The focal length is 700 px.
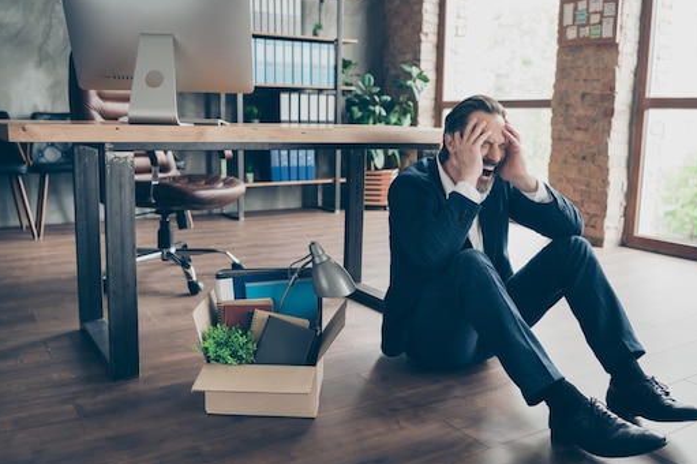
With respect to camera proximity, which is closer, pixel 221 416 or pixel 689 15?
pixel 221 416

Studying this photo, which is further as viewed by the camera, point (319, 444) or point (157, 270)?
point (157, 270)

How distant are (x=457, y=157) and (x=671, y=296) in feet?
5.99

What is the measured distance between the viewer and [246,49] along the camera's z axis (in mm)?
2126

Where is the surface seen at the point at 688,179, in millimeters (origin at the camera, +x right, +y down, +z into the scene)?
(2067, -320, 4155)

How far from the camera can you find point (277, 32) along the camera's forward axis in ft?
17.1

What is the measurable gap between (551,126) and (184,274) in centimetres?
266

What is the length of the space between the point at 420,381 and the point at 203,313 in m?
0.67

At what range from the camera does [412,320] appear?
6.46 feet

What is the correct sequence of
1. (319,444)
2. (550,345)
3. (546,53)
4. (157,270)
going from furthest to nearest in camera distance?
(546,53), (157,270), (550,345), (319,444)

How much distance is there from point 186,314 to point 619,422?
1759 millimetres

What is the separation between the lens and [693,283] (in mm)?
3415

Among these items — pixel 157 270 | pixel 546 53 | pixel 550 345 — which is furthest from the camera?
pixel 546 53

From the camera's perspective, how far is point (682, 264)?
12.6 ft

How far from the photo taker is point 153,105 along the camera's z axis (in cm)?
205

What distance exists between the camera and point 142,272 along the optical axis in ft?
11.4

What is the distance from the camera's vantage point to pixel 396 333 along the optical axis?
2038mm

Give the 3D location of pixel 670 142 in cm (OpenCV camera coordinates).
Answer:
(198, -55, 421)

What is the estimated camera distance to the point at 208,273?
3.48 meters

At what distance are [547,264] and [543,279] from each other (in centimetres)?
5

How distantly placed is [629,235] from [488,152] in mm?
2867

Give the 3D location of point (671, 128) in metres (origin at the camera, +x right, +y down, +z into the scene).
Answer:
(1.99, -0.63, 4.20)

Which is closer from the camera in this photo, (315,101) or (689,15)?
(689,15)
